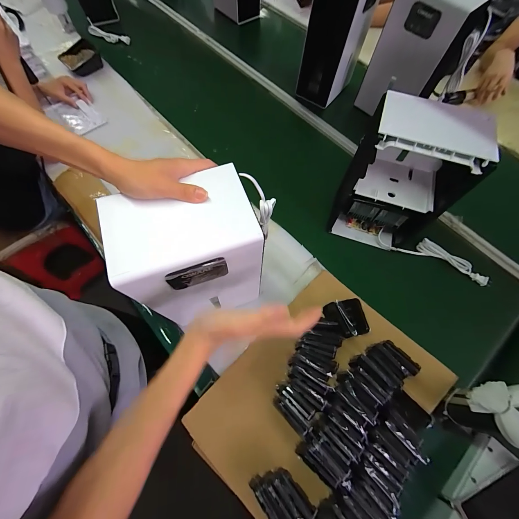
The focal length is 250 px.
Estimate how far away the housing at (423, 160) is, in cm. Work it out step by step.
Edge pixels: (450, 104), (381, 248)
True span ~ 38.5 cm
Apparent span = sqrt((450 - 381)**2 + (248 - 104)**2) = 160 px
Distance from the camera = focal length * true span / apparent span = 250 * 38.5 / 160 = 60.2 cm
